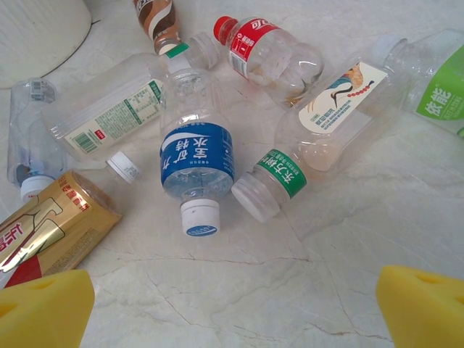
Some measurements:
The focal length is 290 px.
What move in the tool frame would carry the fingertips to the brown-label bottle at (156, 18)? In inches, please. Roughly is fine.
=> left: 4, up: 4, forward: 14
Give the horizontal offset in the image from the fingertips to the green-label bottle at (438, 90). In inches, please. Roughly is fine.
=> right: 6
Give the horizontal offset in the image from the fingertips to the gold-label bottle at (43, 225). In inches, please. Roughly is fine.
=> left: 6
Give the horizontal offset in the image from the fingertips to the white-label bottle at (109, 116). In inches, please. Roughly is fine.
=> left: 5
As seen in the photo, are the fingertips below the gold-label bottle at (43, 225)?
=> yes
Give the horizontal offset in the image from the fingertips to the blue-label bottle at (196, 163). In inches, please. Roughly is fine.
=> left: 1
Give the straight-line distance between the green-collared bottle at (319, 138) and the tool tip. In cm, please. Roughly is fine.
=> 15
